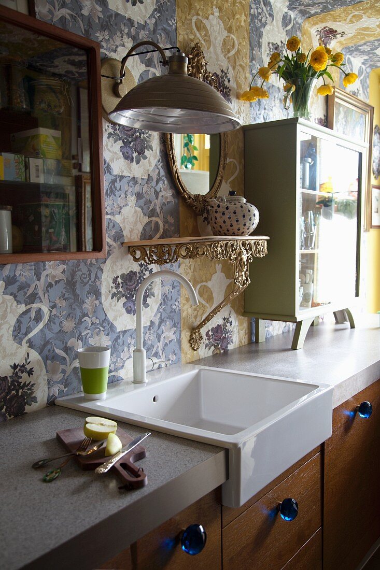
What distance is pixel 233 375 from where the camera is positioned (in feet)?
5.57

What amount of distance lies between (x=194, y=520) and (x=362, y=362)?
42.4 inches

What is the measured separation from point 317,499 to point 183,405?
1.66 feet

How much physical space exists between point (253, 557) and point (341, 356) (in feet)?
3.24

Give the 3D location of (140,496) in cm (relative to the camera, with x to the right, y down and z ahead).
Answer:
(-9, 37, 88)

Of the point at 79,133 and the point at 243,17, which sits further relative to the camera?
the point at 243,17

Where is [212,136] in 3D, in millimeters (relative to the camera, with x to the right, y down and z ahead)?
(89, -595, 2018)

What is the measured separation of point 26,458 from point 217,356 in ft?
3.60

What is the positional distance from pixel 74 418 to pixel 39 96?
32.9 inches

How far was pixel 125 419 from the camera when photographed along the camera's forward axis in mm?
1255

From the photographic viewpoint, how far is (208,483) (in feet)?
3.39

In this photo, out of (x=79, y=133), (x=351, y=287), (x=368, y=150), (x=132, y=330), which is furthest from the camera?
(x=368, y=150)

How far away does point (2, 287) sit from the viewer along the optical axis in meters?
1.27

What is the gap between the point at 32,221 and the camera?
128 cm

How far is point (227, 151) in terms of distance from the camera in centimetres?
210

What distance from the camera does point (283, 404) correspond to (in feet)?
5.20

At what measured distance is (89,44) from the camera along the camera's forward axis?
1.40 meters

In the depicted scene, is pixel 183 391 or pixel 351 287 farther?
pixel 351 287

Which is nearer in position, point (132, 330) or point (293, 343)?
point (132, 330)

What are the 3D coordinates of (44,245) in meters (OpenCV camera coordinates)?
(-0.38, -0.10, 1.32)

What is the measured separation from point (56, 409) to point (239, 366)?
0.73 meters

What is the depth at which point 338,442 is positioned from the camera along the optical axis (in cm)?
164

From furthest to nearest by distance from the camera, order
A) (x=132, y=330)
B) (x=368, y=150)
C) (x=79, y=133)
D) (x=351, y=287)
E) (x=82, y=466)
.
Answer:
(x=368, y=150) > (x=351, y=287) > (x=132, y=330) > (x=79, y=133) > (x=82, y=466)
